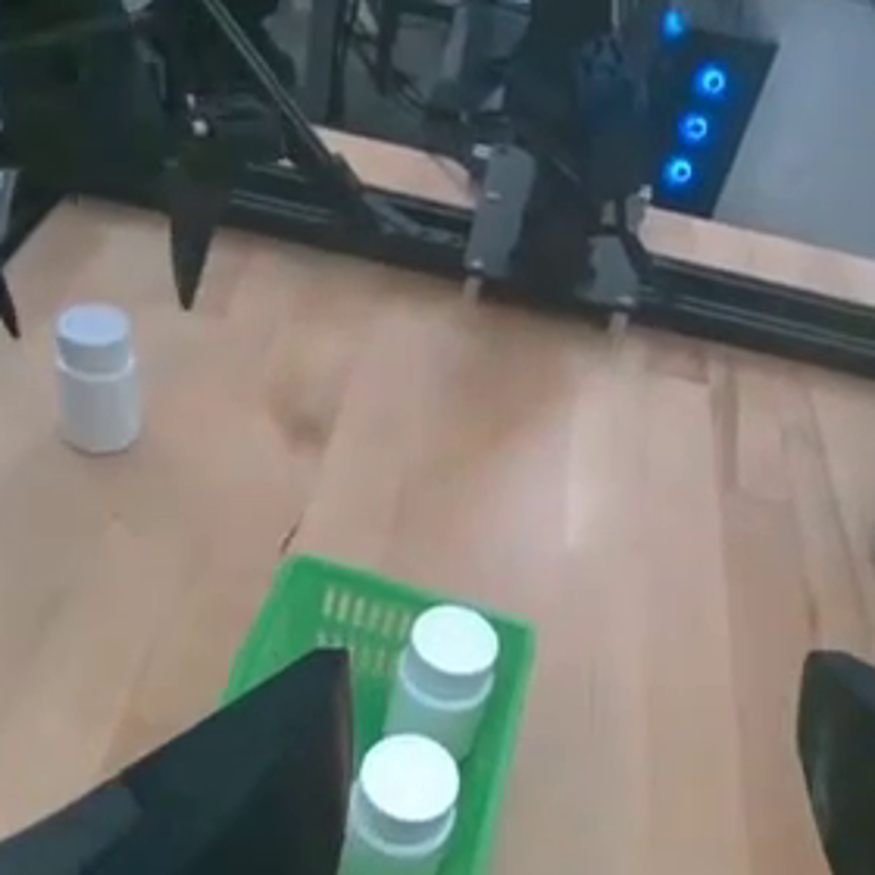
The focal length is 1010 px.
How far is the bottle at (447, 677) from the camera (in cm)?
41.6
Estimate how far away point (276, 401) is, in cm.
60.6
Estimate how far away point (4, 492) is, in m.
0.515
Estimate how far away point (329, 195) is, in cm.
71.5
